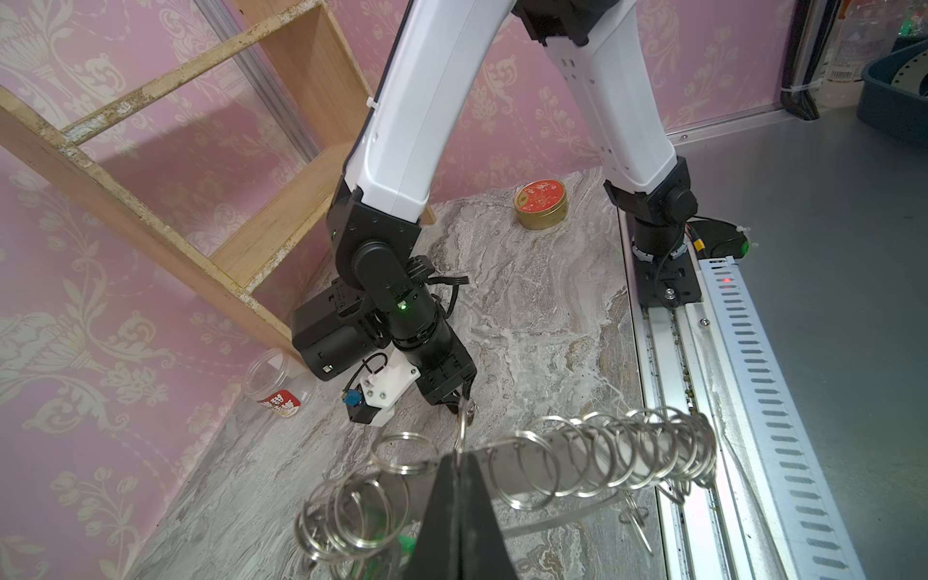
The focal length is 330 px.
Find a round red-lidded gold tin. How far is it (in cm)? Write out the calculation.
Position in the image: (543, 196)
Opposite edges: (516, 210), (566, 198)
Size in pixels = sqrt((566 - 516)^2 + (210 - 198)^2) = 51 px
Actual size: about 9.3 cm
Depth = focal length * actual size / size in pixels = 330 * 9.3 / 51 = 60.2 cm
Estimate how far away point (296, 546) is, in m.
0.416
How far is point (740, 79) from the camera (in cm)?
57.7
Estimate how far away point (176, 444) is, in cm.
57.4
